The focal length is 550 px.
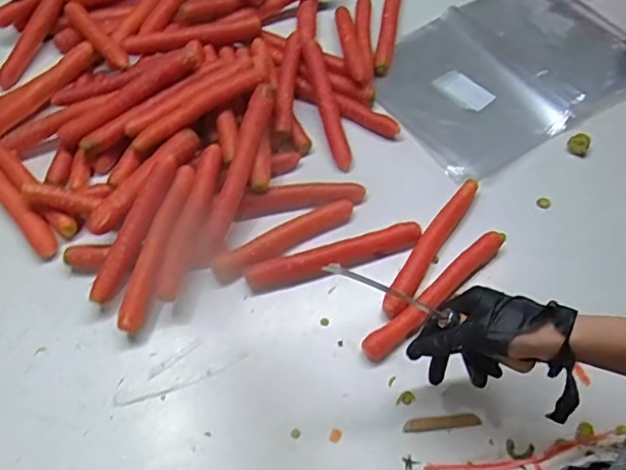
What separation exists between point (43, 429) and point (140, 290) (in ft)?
0.514

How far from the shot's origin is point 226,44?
771 millimetres

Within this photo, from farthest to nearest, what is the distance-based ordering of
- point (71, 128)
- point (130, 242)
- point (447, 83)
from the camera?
1. point (447, 83)
2. point (71, 128)
3. point (130, 242)

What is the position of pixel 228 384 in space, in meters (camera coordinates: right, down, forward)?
(-0.083, 0.148, 0.540)

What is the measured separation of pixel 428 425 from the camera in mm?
513

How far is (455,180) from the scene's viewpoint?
67.2cm

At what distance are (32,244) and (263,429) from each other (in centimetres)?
33.4

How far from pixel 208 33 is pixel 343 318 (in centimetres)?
44.5

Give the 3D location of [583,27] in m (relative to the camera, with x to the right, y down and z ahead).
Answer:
(0.418, -0.321, 0.846)

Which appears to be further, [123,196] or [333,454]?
[123,196]

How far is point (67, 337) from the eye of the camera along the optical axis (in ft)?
1.870

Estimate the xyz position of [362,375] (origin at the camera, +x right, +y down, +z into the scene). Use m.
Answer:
(0.049, 0.140, 0.544)

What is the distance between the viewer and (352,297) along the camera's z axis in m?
0.581

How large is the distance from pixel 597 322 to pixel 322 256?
0.901 ft

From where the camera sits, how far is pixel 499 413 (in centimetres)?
53.8

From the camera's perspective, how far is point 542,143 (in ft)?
2.284

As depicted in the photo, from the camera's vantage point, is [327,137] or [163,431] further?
[327,137]

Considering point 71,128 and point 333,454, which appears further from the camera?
point 71,128

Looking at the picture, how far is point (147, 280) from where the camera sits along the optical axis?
1.872 ft

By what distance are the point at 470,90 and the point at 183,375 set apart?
52.8 cm

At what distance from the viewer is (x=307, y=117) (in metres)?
0.715

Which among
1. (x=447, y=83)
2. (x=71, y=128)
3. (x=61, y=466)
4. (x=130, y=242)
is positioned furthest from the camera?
(x=447, y=83)

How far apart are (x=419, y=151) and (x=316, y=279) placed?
231 mm
